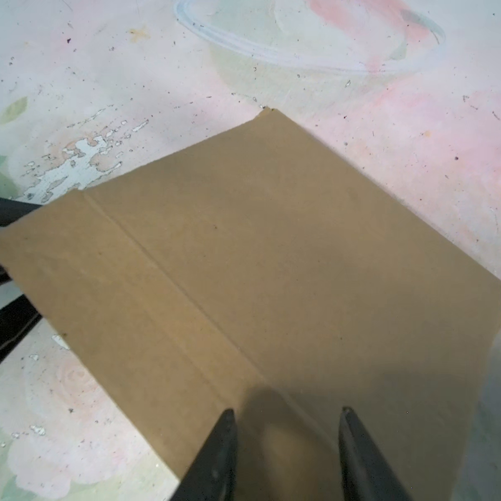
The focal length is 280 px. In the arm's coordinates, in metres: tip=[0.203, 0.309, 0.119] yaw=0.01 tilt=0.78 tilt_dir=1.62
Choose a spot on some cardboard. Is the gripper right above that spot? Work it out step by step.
Cardboard: pixel (237, 279)
Going straight down, the gripper lands at: (282, 420)
Offset right in the image ≈ -0.020 m
Offset up in the image ≈ 0.052 m
Image right, in the arm's axes = (cos(yaw), sin(yaw)) = (cos(0.01), sin(0.01)) = (1.000, 0.010)
Image up, in the arm's axes = (-sin(yaw), cos(yaw)) = (-0.010, 1.000)
Move = offset right × image right + offset up × image up = -0.020 × (1.000, 0.010) + 0.052 × (-0.010, 1.000) = (-0.021, 0.052) m
New position = tip + move = (0.203, 0.309) + (-0.021, 0.052) = (0.182, 0.361) m
Distance to move = √((-0.021)² + 0.052²) = 0.056 m
Lined up (within 0.02 m)? 0.056 ≥ 0.02, so no
